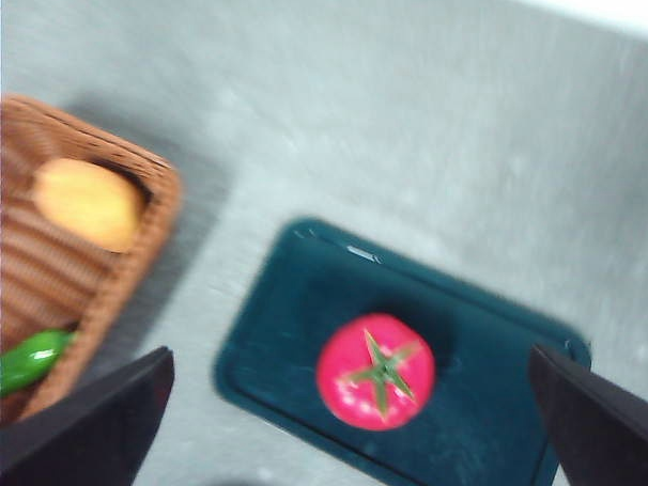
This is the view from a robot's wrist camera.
| gripper tip distance to the tomato at (376, 364) | 0.20 metres |
| Fingers up or down in cam image for the tray at (474, 449) | down |
| the wicker basket at (65, 283) depth along approach from the jaw tips | 0.26 metres |
| fingertip move to the green vegetable at (27, 363) | left: 0.24 metres, then down: 0.14 metres, then forward: 0.19 metres |
| sideways alignment to the tray at (474, 449) | right: 0.09 metres |
| axial distance tip to the tray at (474, 449) | 0.18 metres |
